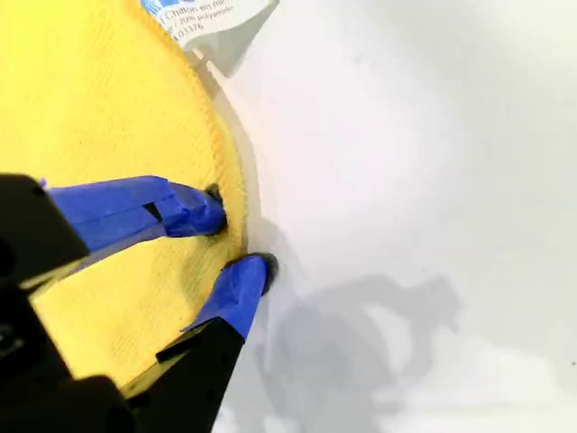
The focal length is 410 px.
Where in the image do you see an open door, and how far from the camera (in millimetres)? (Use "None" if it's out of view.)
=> None
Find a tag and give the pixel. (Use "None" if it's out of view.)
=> (203, 18)
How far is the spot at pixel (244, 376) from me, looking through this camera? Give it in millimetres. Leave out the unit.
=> 170
